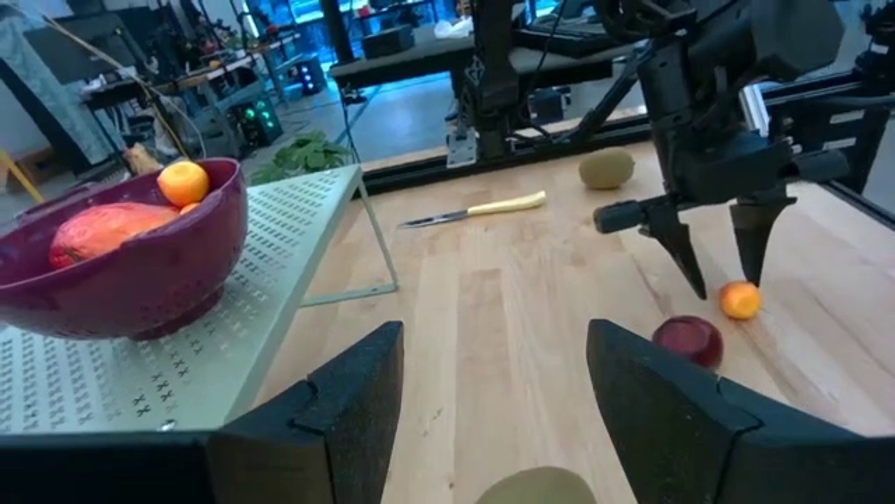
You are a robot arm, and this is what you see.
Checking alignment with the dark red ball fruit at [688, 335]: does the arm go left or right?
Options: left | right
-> right
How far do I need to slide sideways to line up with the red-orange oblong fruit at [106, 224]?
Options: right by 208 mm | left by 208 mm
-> left by 208 mm
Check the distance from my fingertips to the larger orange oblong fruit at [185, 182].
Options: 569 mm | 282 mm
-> 282 mm
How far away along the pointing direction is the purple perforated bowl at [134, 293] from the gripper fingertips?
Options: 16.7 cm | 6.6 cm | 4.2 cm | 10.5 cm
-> 10.5 cm
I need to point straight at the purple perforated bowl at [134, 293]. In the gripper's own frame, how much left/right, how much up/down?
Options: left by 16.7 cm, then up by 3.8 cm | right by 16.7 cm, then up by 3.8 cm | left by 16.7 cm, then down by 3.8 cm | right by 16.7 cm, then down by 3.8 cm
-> left by 16.7 cm, then down by 3.8 cm
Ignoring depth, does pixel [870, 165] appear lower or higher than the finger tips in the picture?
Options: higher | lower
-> higher
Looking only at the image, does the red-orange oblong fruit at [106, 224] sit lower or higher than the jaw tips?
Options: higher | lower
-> higher
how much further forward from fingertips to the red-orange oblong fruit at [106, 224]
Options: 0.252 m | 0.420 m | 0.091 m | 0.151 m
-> 0.151 m
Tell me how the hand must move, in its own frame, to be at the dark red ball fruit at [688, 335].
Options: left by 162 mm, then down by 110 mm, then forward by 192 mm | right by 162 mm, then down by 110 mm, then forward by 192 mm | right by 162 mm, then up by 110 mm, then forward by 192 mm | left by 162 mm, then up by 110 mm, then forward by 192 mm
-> right by 162 mm, then down by 110 mm, then forward by 192 mm
